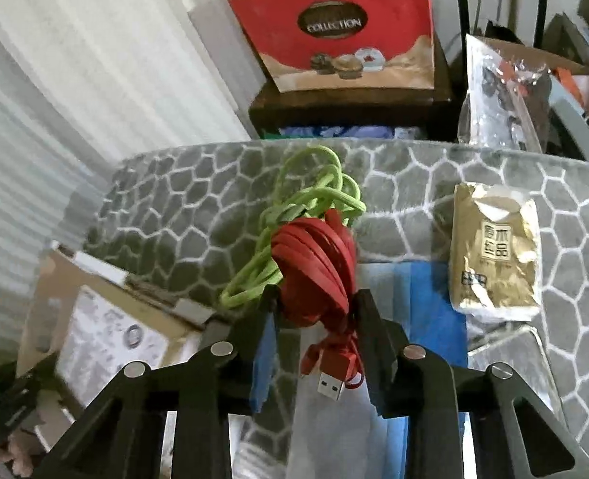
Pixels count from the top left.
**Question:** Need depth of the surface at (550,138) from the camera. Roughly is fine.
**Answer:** 31 centimeters

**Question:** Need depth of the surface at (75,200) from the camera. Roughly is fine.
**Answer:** 43 centimeters

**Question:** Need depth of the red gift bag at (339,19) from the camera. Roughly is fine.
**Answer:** 37 centimeters

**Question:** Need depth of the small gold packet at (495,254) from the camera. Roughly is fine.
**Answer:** 13 centimeters

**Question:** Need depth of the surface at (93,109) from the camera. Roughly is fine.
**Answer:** 31 centimeters

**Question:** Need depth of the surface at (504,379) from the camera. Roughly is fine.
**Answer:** 6 centimeters

